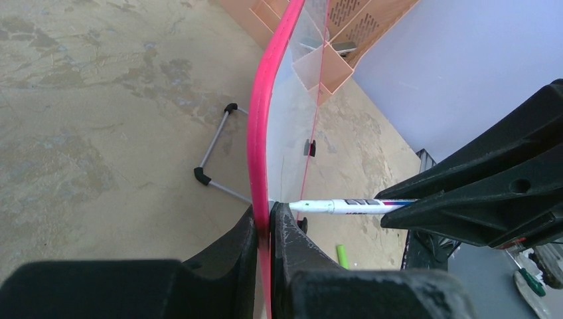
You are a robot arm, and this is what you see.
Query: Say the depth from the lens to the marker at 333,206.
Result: 7 inches
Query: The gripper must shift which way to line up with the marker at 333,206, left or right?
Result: Right
